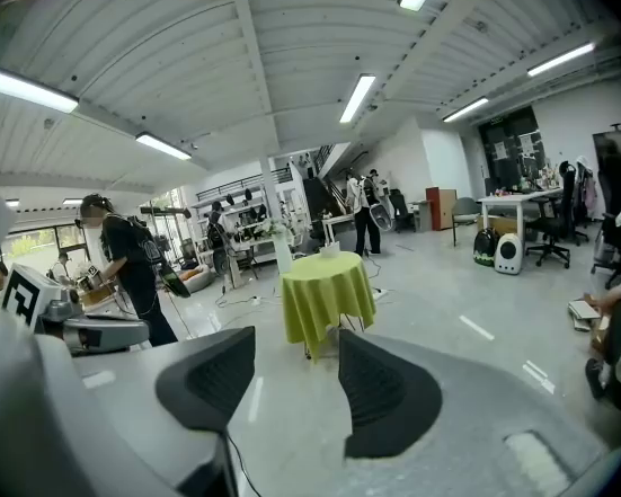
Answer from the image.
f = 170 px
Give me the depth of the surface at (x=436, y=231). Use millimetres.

About 3454 millimetres.

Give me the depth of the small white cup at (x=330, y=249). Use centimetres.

About 108.7 centimetres.

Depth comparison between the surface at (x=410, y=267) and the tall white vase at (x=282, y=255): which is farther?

The surface at (x=410, y=267).

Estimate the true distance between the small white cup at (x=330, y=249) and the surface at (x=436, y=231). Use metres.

About 3.646 metres.

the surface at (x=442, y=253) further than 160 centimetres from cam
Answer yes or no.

Yes.

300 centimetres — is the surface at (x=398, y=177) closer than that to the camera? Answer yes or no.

No.

